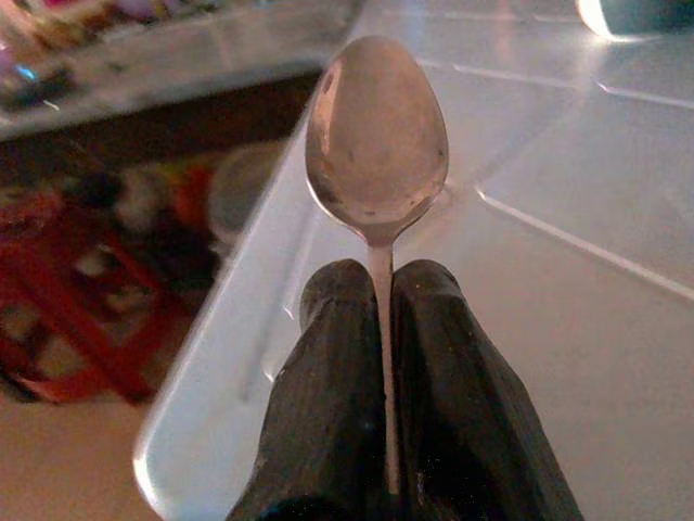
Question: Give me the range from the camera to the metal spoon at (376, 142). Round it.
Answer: 12 cm

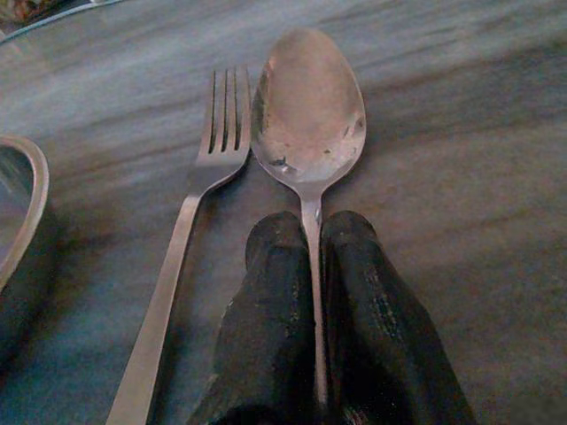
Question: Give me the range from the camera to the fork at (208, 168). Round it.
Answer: 13 cm

